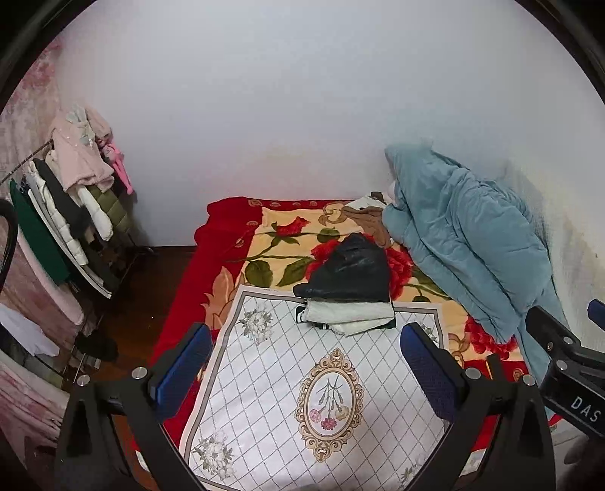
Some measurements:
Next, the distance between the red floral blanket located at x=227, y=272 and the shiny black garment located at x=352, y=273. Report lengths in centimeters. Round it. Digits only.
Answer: 50
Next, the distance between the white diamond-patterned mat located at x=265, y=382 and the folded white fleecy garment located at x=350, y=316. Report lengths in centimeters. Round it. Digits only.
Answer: 31
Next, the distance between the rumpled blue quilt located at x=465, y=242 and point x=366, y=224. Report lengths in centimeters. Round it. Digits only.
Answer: 47
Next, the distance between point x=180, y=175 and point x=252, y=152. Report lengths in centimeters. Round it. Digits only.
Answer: 47
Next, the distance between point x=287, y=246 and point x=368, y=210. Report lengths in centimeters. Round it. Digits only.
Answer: 44
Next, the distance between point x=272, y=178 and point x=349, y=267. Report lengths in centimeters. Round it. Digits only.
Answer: 72
